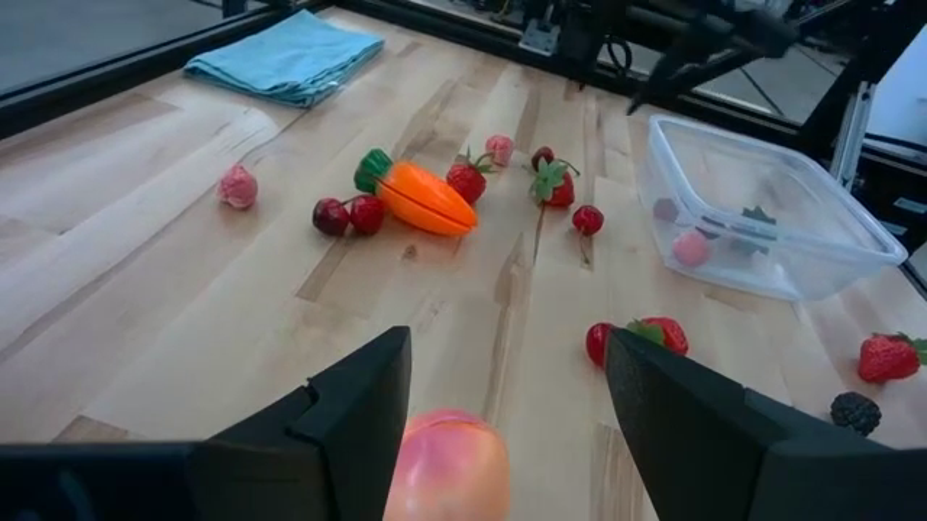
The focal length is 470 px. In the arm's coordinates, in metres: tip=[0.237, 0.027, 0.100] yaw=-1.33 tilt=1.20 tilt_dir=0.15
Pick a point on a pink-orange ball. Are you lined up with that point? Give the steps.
Pink-orange ball: at (446, 463)
Where the gripper would land, going straight down: (436, 513)
Error right in the image ≈ 0.003 m
Error up in the image ≈ 0.016 m
Image right, in the arm's axes = (cos(yaw), sin(yaw)) = (cos(-1.33), sin(-1.33)) = (0.238, -0.971)
Image up, in the arm's axes = (-sin(yaw), cos(yaw)) = (0.971, 0.238)
Move = error right × image right + error up × image up = 0.003 × (0.238, -0.971) + 0.016 × (0.971, 0.238) = (0.016, 0.001) m
Target = tip + move = (0.237, 0.027) + (0.016, 0.001) = (0.253, 0.028) m
Length of the move = √(0.016² + 0.001²) = 0.016 m
Lined up (within 0.02 m)? 0.016 < 0.02, so yes
